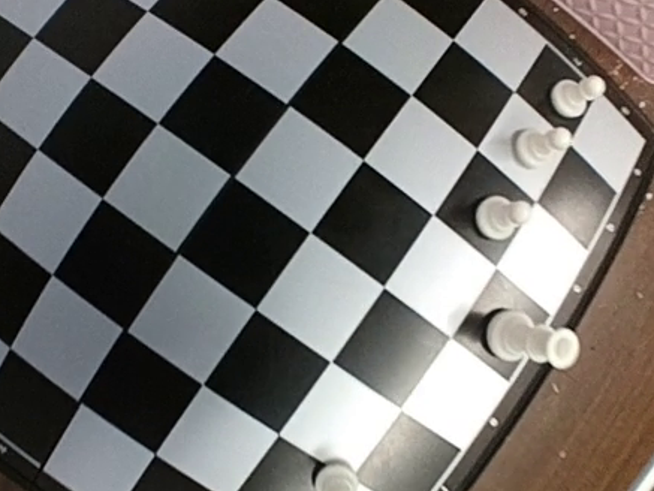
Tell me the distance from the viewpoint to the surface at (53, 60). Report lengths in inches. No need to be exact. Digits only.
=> 6
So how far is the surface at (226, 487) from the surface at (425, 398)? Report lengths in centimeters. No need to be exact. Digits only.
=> 8
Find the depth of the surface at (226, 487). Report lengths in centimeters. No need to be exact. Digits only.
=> 16
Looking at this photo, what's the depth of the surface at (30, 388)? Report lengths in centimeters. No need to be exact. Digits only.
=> 15
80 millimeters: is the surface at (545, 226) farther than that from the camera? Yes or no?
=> yes
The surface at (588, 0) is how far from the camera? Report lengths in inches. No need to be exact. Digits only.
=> 8
